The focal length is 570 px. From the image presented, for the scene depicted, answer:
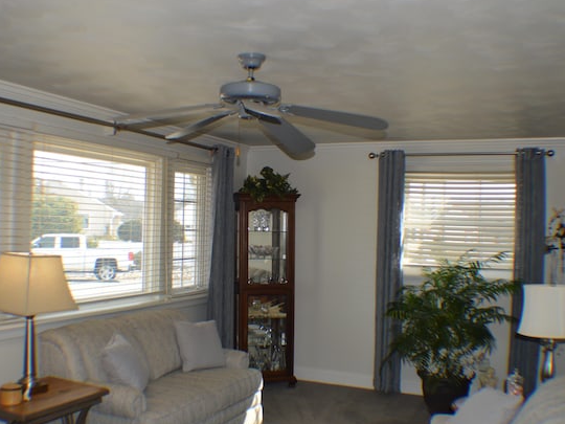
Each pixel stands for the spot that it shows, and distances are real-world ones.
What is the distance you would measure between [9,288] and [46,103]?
57.9 inches

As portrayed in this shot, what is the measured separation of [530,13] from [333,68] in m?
1.12

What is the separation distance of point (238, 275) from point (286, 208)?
855 millimetres

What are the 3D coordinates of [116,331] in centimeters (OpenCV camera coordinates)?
(-122, 88, 412)

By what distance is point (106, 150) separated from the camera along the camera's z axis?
15.0 feet

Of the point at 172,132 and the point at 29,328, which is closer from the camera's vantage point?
the point at 29,328

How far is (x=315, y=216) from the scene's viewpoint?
244 inches

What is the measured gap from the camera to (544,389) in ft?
9.04

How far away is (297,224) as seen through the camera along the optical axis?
20.5ft

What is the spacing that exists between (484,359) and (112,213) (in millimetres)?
3663

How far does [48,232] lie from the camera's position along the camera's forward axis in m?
4.06

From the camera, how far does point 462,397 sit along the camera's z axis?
4876 millimetres

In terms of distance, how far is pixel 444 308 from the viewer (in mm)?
5104

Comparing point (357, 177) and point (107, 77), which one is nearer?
point (107, 77)

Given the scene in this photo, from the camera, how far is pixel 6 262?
10.4 feet

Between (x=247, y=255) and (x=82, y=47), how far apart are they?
3.21m

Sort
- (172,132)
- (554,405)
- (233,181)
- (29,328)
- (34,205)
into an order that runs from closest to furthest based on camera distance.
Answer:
(554,405), (29,328), (34,205), (172,132), (233,181)

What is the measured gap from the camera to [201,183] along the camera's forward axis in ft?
18.8

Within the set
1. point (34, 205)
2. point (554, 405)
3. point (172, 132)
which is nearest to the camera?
point (554, 405)

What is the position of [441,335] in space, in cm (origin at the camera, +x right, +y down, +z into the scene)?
(137, 107, 495)

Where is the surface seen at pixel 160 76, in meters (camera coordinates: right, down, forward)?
(-0.75, -0.84, 3.48)

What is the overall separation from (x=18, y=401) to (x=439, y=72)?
9.72 feet

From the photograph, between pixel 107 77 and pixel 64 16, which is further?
pixel 107 77
